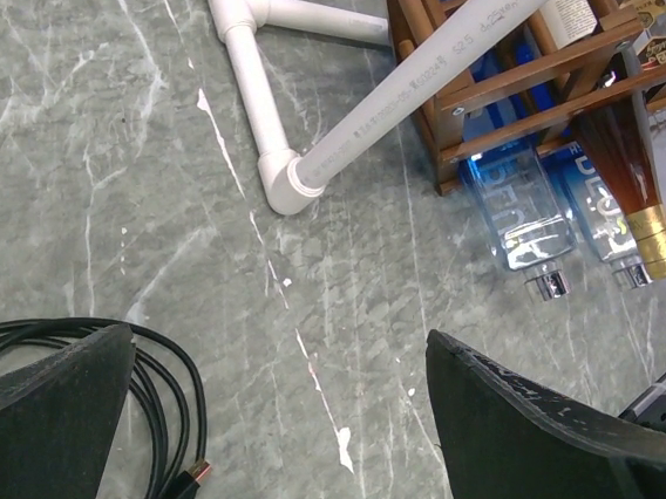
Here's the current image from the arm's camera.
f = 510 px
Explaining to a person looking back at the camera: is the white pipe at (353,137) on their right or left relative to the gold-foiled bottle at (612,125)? Right
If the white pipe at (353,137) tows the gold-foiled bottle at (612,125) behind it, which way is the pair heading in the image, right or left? Left
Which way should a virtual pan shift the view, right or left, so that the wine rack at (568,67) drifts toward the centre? Right
